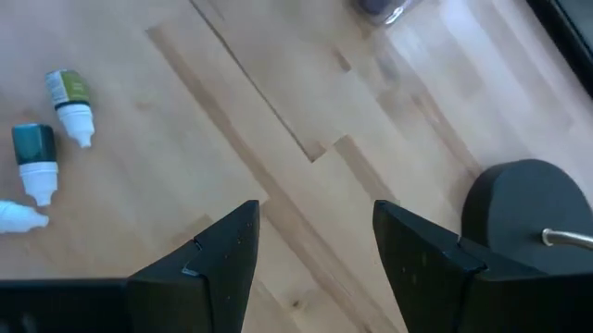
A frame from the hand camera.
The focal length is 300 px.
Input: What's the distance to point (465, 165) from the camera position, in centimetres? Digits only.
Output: 29.6
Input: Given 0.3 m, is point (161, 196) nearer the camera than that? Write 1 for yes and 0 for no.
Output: 1
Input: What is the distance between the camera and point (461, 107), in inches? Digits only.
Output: 12.1
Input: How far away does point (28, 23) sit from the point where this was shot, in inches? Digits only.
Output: 7.7
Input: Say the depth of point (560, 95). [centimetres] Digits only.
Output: 36.2
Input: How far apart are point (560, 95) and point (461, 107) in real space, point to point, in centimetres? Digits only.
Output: 16.3
